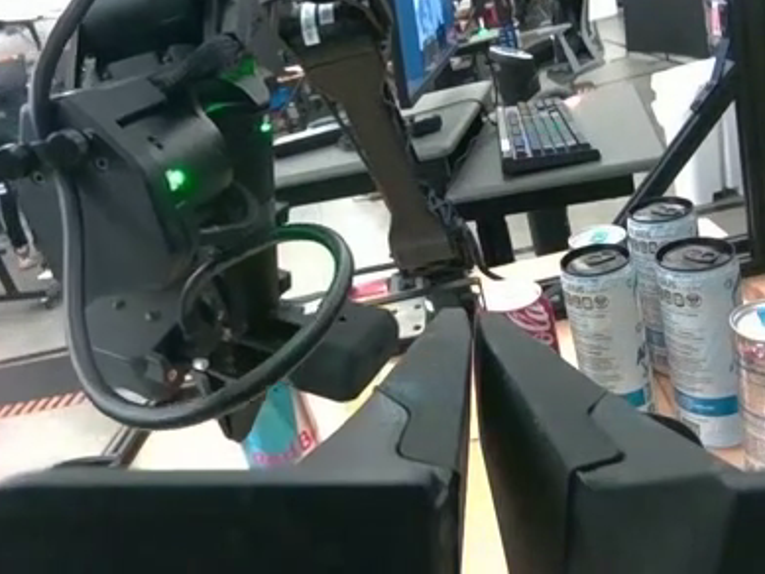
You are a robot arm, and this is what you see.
(1) Could a small rightward step, from the camera's view, help line the gripper up with the red can @ (x=514, y=297)?
Solution: Yes
(2) Relative to the red can @ (x=514, y=297), is the camera's pointing error a rightward one?
Solution: No
